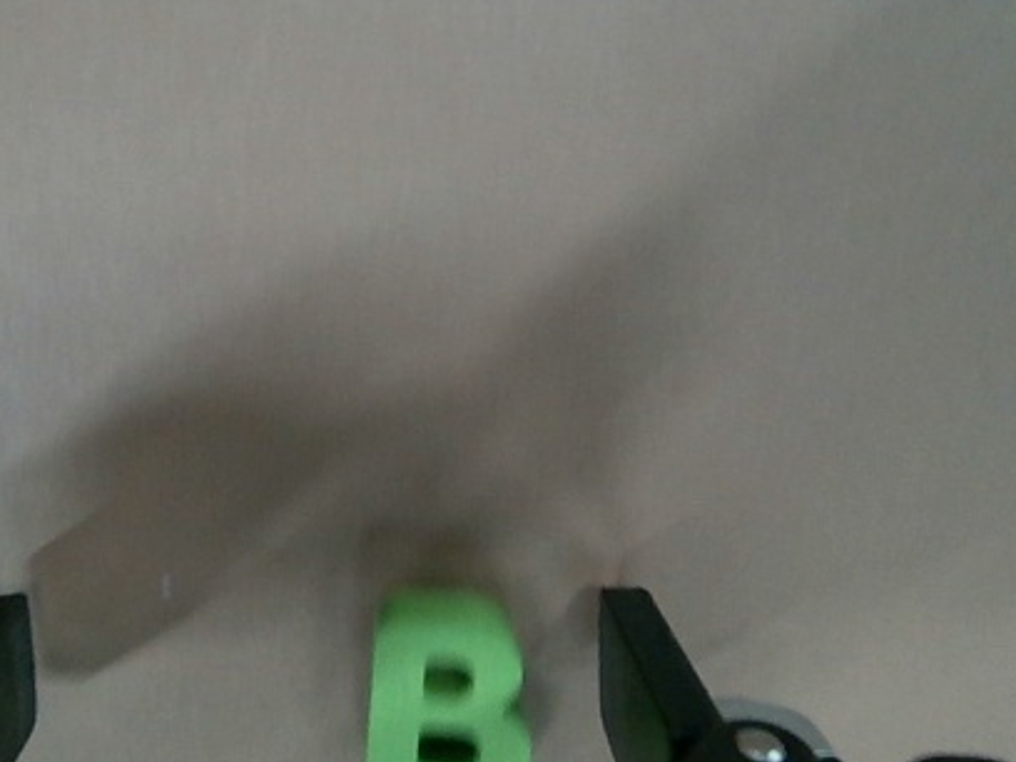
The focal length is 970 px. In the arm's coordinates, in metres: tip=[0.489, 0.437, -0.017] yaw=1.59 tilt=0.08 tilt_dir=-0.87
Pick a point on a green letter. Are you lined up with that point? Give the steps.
Green letter: at (449, 733)
Going straight down, the gripper lands at: (316, 608)
Offset right in the picture ~ 0.022 m
Offset up in the picture ~ -0.013 m
Picture right, in the arm's axes = (cos(yaw), sin(yaw)) = (cos(1.59), sin(1.59)) = (-0.019, 1.000)
Picture up, in the arm's axes = (-sin(yaw), cos(yaw)) = (-1.000, -0.019)
Move = offset right * picture right + offset up * picture up = 0.022 * (-0.019, 1.000) + (-0.013) * (-1.000, -0.019) = (0.013, 0.022) m
New position = tip + move = (0.489, 0.437) + (0.013, 0.022) = (0.502, 0.459) m
Length of the move = sqrt(0.013**2 + 0.022**2) = 0.026 m
Lined up (within 0.02 m)? 0.026 >= 0.02, so no
